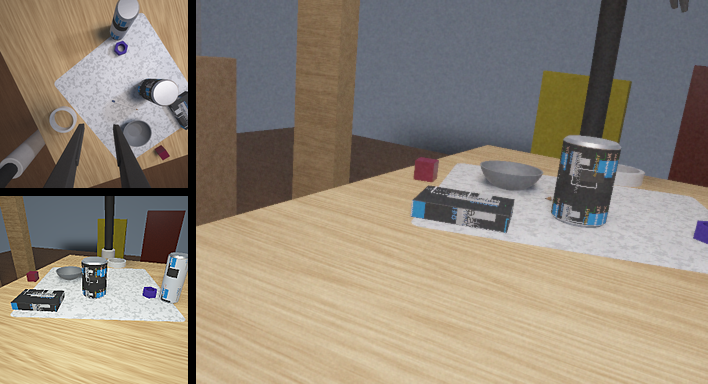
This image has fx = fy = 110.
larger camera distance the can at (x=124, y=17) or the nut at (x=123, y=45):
nut
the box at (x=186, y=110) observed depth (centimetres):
37
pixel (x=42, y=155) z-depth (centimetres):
151
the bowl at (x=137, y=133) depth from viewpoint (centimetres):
41
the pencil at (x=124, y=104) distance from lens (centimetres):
40
